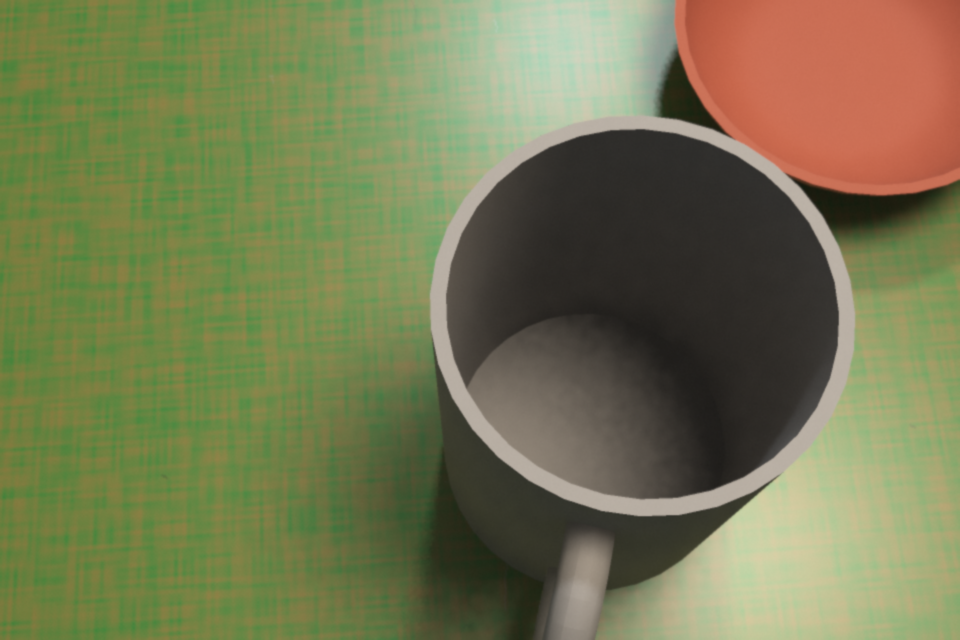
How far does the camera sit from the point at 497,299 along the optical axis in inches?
11.91

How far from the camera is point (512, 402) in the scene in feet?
1.104

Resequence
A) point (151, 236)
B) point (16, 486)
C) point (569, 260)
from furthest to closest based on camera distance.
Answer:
point (151, 236) → point (16, 486) → point (569, 260)

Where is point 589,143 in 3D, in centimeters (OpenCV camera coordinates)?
(2.2, -3.6, 24.4)

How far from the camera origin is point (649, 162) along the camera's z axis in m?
0.254

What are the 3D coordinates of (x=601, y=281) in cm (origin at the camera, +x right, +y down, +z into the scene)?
(3.2, -1.0, 32.1)

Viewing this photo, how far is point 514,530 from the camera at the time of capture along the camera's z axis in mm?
273

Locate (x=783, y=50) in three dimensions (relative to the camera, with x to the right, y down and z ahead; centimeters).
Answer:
(9.3, -8.3, 37.3)

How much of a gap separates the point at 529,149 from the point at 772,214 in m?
0.052

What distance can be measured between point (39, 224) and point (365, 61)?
0.359 ft

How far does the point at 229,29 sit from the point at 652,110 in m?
0.134

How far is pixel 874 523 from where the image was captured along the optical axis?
330mm

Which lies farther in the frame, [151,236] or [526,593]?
[151,236]

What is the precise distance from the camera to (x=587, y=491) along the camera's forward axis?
0.217m

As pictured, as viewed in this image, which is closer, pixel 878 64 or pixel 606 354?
pixel 606 354

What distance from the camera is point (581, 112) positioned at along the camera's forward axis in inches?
14.59

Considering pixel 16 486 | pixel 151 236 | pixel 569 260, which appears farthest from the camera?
pixel 151 236

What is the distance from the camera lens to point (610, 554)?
0.231 m

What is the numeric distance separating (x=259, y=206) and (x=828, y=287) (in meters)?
0.185

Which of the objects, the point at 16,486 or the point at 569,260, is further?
the point at 16,486

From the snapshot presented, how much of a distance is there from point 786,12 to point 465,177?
0.374ft

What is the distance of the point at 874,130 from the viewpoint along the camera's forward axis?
1.196 ft
